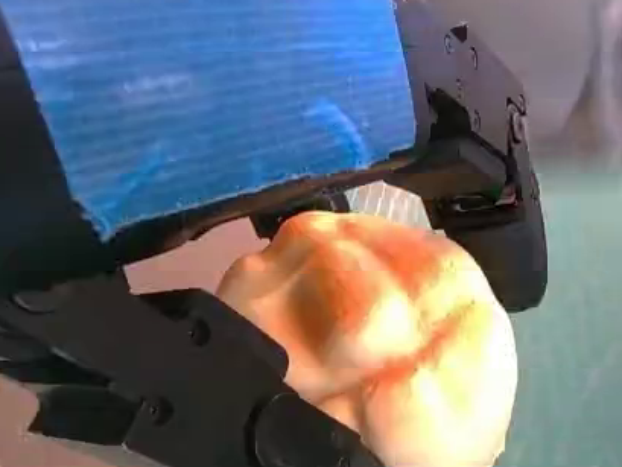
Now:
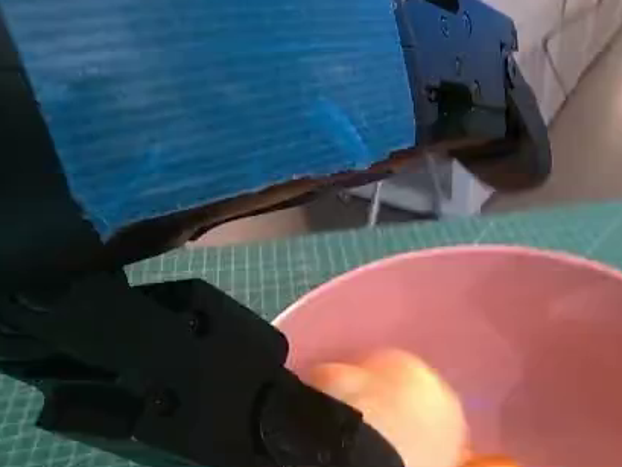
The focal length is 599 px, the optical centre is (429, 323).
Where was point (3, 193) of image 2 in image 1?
on the gripper
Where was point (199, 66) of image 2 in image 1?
on the gripper
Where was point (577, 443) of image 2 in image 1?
out of view
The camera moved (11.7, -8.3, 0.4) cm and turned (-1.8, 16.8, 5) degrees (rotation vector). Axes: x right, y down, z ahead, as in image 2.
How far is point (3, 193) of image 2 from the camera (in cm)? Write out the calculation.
Match in image 1: it moves with the camera, so can't triangulate
Estimated depth ≈ 4.9 cm
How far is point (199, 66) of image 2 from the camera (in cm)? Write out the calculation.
Match in image 1: it moves with the camera, so can't triangulate
Estimated depth ≈ 5.7 cm
